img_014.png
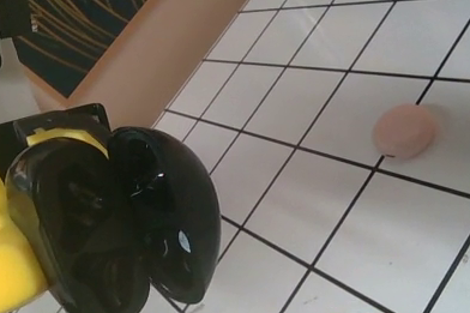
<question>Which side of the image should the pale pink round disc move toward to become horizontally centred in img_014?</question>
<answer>left</answer>
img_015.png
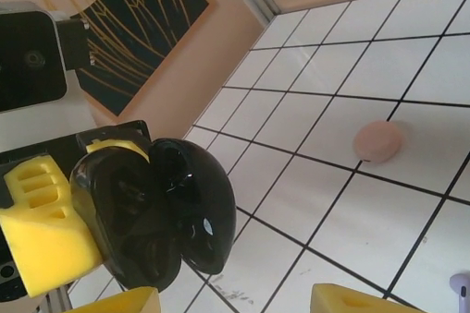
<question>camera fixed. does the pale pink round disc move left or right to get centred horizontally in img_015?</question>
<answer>left</answer>
